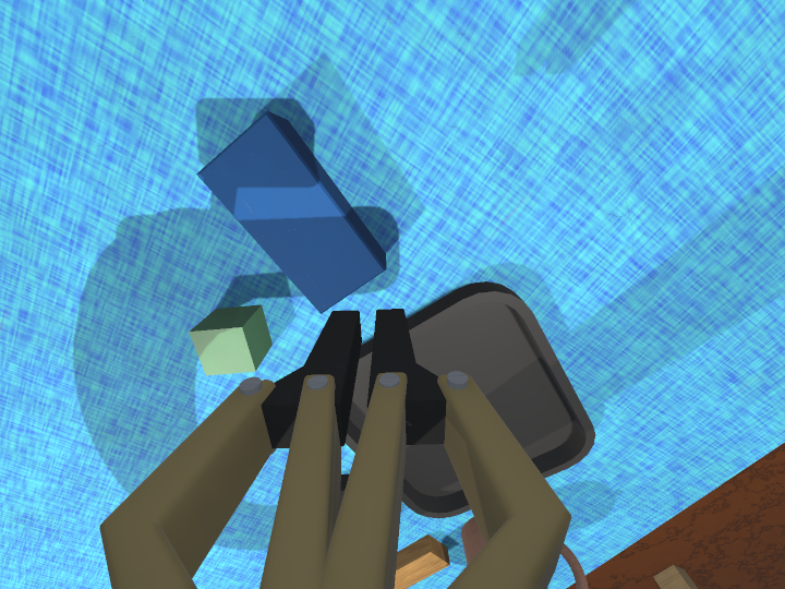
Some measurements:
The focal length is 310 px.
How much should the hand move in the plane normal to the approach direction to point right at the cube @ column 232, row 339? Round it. You point straight at the cube @ column 232, row 339 after moving 0.10 metres to the left and 0.06 metres down.
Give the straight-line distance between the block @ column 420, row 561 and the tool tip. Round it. The distance separating the block @ column 420, row 561 from the fingertips is 0.37 metres.
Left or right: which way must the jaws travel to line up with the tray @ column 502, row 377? With the gripper as reference, the tray @ column 502, row 377 sits to the right.
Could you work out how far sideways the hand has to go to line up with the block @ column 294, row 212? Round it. To be in line with the block @ column 294, row 212, the fingertips should slide 0.05 metres to the left.
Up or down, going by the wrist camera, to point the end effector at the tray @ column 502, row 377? For the fingers to point right at the tray @ column 502, row 377, the wrist-cam view says move down.
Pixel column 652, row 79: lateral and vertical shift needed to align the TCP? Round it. For a straight-on approach to pixel column 652, row 79, shift the end effector 0.16 metres to the right and 0.10 metres up.
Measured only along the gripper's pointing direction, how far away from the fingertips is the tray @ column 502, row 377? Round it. Depth-wise, along the approach, the tray @ column 502, row 377 lies in front of the fingers by 0.12 metres.
